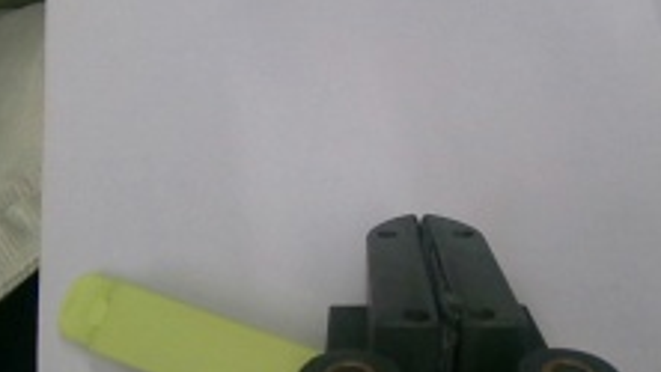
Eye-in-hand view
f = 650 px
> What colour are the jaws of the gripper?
The jaws of the gripper are dark grey to black.
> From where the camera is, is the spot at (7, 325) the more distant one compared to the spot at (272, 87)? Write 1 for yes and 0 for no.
1
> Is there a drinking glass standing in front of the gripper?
No, there is no drinking glass in front of the gripper.
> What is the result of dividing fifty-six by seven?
Eight.
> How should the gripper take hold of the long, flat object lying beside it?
Gently, across its narrow width.
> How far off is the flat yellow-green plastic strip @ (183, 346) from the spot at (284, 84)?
Roughly 57 millimetres.
